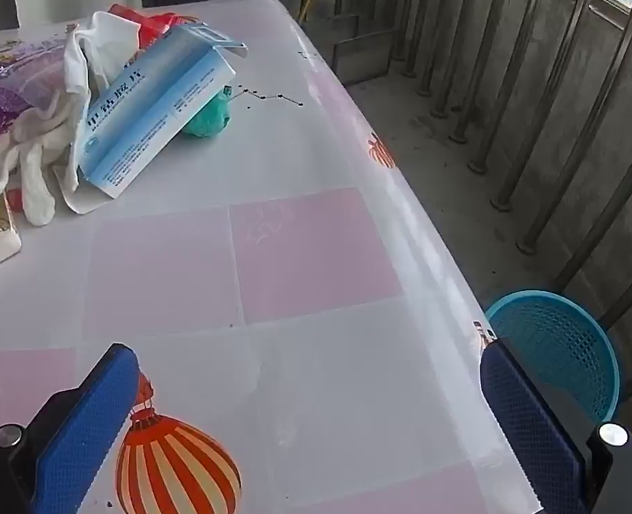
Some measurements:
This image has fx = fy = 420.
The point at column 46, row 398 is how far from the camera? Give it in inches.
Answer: about 7.1 inches
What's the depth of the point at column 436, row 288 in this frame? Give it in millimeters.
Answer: about 247 millimeters
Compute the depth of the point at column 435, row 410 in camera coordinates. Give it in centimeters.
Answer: about 19.6 centimeters
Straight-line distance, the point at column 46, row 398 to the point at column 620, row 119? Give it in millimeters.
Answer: about 1010 millimeters
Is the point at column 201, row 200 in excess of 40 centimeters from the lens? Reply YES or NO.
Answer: NO
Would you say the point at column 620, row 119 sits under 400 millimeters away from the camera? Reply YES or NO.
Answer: NO
